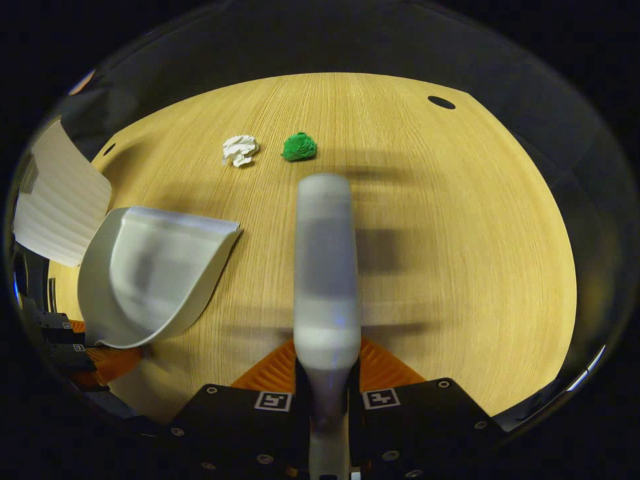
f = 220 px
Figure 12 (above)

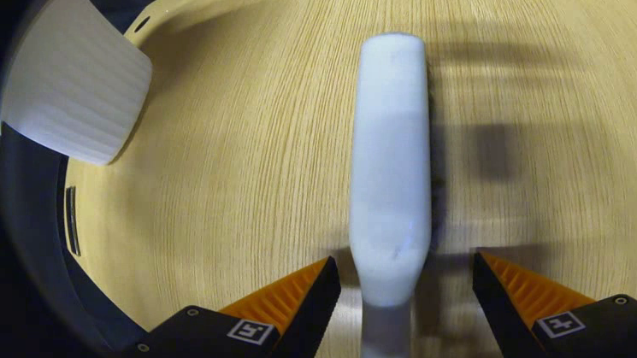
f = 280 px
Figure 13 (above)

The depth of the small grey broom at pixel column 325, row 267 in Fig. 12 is 11.0 cm.
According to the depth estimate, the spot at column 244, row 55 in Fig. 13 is 25.3 cm from the camera.
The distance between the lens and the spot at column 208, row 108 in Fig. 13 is 25.4 cm.
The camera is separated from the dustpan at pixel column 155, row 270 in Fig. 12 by 16.4 cm.
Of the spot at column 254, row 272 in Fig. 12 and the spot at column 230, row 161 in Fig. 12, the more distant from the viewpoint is the spot at column 230, row 161 in Fig. 12.
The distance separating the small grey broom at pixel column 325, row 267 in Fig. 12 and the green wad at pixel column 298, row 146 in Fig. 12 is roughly 14.3 cm.
